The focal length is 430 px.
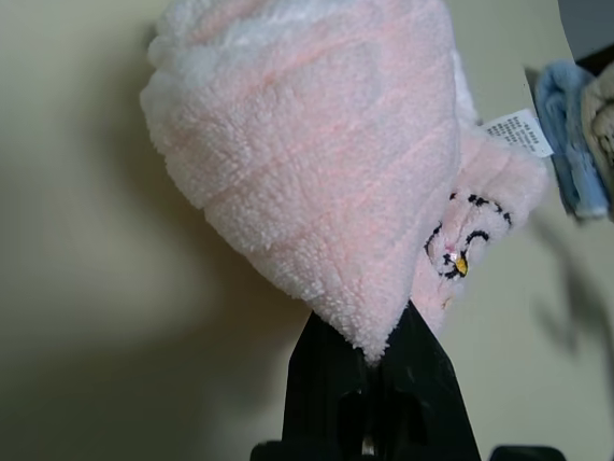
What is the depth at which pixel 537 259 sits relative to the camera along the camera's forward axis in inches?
13.10

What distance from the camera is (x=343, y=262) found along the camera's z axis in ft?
0.26

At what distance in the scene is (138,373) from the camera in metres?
0.11

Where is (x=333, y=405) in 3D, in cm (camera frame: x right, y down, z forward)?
(0.4, 2.9, 6.8)

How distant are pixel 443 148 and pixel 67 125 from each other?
97mm

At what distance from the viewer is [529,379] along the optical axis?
26.9 centimetres

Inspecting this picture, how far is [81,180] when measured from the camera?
0.369ft

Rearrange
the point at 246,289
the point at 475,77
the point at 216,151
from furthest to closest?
the point at 475,77
the point at 246,289
the point at 216,151

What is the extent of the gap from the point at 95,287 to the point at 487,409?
0.21 meters

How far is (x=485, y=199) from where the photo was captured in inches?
5.01

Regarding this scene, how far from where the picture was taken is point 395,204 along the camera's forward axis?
0.09 m

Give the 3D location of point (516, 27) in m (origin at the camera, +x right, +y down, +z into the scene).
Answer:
(0.233, -0.226, 0.469)

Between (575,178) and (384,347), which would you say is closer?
(384,347)

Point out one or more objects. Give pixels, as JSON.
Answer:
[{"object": "white tag", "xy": [518, 130]}]

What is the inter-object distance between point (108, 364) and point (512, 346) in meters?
0.24

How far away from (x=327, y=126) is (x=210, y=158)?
0.072ft

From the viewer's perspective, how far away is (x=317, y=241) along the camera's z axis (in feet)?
0.26

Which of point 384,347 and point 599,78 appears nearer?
point 384,347
